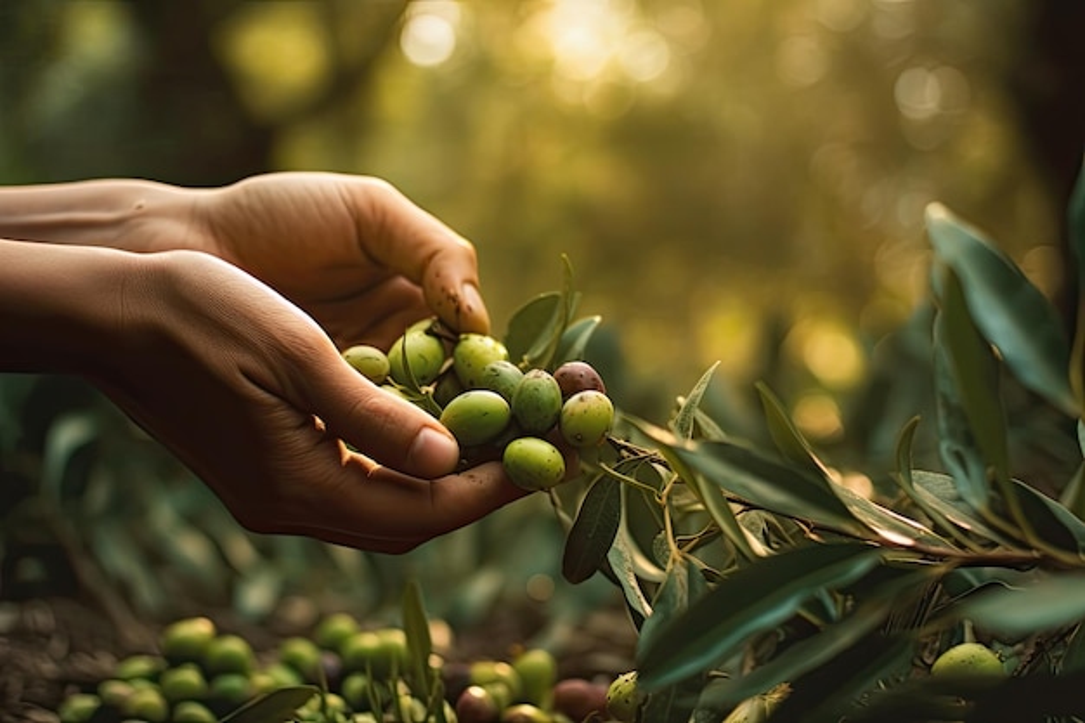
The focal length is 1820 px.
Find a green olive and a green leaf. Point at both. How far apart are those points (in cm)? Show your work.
Green olive: at (968, 661), depth ≈ 58.1 cm
Green leaf: at (747, 609), depth ≈ 51.1 cm
Offset across the image ≈ 8.2 cm
Depth offset = 58.1 - 51.1 = 7.0 cm
Straight-line distance = √(offset across the image² + depth offset²) = √(8.2² + 7.0²) = 10.8 cm
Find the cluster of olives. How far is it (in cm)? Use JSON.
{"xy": [493, 397], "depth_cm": 64.2}
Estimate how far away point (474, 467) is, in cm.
66.1
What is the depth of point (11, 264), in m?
0.685
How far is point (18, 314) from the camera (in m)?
0.684
